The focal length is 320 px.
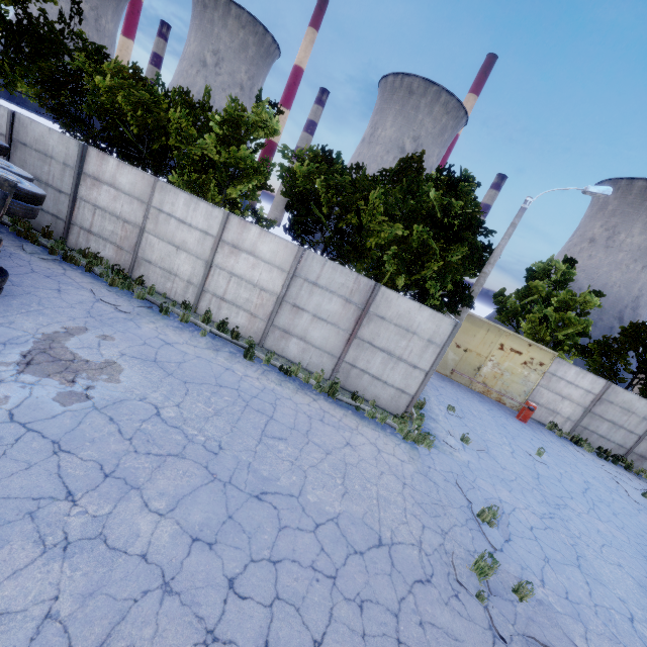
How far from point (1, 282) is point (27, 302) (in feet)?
2.53

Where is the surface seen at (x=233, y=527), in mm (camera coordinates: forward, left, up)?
(4895, 1369, -3082)

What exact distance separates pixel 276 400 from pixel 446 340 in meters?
5.57

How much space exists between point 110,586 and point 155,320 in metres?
7.40

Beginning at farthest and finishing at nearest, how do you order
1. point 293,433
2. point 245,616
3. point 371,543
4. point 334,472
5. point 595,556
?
point 595,556
point 293,433
point 334,472
point 371,543
point 245,616

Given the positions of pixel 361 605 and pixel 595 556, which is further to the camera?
pixel 595 556

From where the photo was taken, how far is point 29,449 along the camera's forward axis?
4648 millimetres

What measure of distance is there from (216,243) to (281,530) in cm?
880

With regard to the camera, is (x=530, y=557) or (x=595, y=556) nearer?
(x=530, y=557)

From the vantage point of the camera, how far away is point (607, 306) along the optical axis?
241 feet

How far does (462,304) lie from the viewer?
1255 cm

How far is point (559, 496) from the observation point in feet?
35.2

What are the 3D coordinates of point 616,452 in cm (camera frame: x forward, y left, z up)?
(1795, -1624, -715)

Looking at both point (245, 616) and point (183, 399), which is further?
point (183, 399)

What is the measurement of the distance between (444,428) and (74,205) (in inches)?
619

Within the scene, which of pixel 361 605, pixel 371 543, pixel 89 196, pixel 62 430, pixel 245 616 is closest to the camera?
pixel 245 616

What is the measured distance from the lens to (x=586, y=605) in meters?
6.63

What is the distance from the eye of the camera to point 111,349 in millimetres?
7613

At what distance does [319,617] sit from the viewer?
168 inches

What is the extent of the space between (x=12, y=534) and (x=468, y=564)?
7.21m

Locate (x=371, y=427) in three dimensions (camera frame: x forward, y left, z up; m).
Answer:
(9.57, -1.42, -3.07)

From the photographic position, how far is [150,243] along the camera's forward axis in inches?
450

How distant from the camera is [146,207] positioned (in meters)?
11.2
